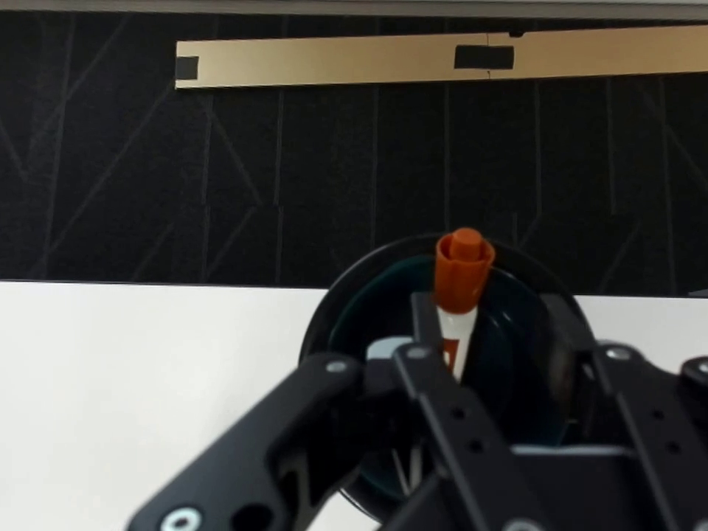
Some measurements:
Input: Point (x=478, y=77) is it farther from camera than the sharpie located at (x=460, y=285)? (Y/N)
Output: Y.
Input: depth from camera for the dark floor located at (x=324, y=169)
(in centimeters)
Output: About 109.8 centimeters.
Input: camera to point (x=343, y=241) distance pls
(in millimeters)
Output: The camera is 1070 millimeters from point (x=343, y=241).
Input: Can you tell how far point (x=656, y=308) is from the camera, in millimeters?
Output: About 268 millimeters from the camera.
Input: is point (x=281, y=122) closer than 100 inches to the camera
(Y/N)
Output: Y.
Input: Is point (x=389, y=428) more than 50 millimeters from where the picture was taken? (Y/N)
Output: Y.
